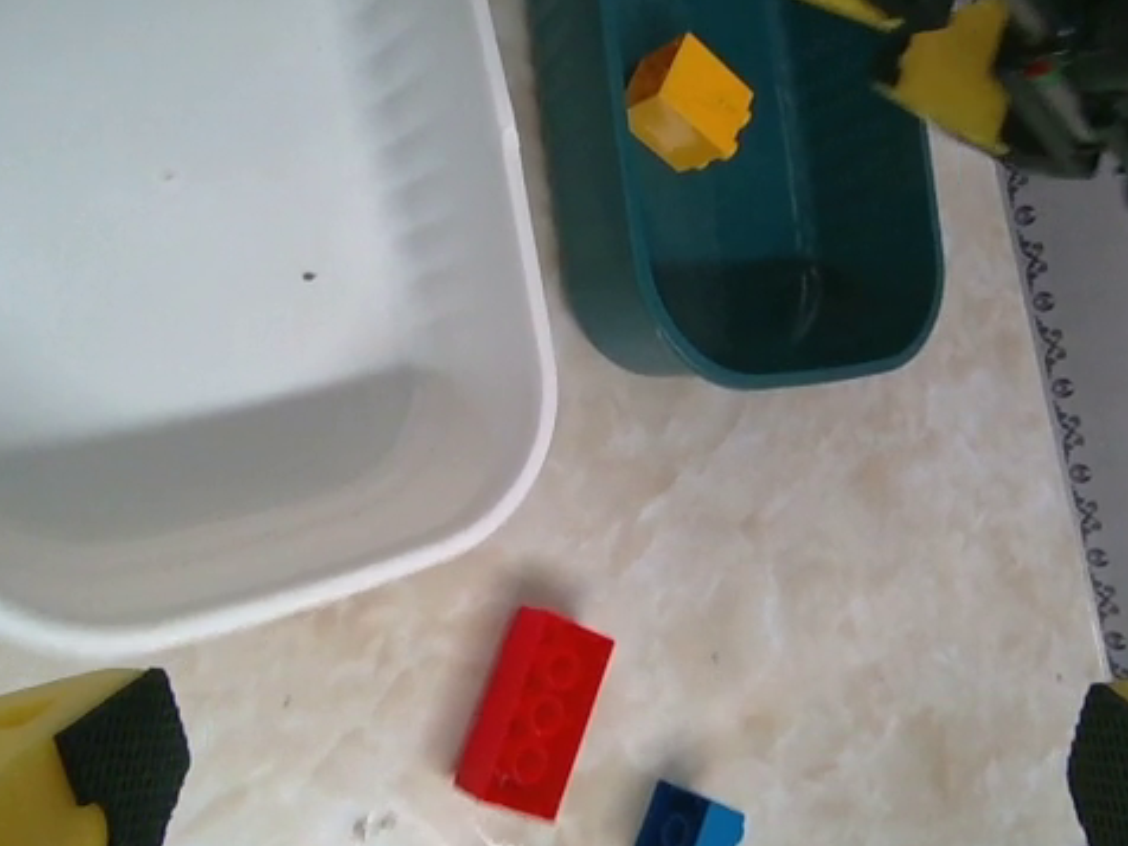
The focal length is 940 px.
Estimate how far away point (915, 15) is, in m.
0.239
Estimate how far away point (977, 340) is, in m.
0.515
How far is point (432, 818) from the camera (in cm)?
30.9
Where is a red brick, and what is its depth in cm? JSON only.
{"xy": [536, 709], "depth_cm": 31.4}
